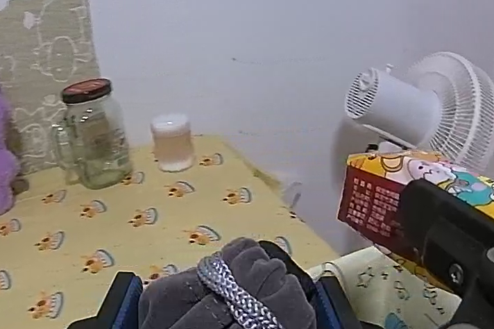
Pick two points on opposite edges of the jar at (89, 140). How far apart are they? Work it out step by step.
Real span ≈ 15.1 cm
Endpoints: (77, 83), (100, 188)
Span in pixels = √((100 − 77)² + (188 − 83)²) = 107 px
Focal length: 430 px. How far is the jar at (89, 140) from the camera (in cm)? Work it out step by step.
Distance from the camera = focal length × real span / span in pixels = 430 × 15.1 / 107 = 60.7 cm
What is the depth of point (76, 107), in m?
0.543
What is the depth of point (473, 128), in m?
0.600
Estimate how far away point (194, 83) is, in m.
0.713
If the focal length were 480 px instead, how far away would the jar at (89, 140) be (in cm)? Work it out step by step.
Distance from the camera = focal length × real span / span in pixels = 480 × 15.1 / 107 = 67.7 cm
